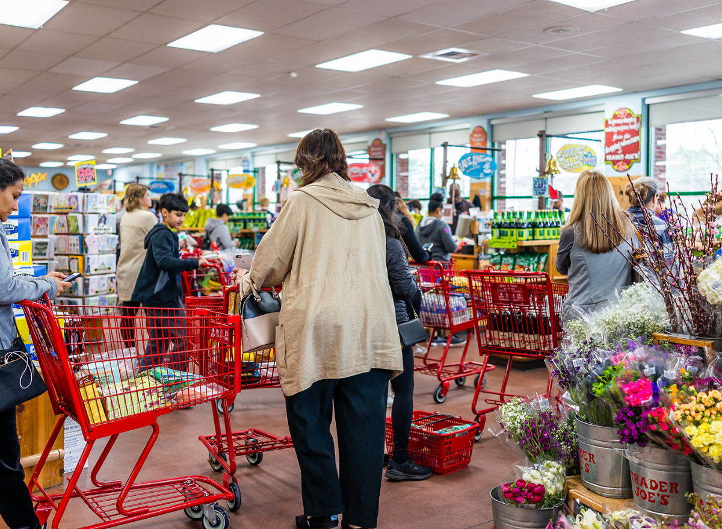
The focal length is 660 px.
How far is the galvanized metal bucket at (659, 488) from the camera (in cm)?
187.6
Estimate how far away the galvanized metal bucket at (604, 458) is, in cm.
212.3
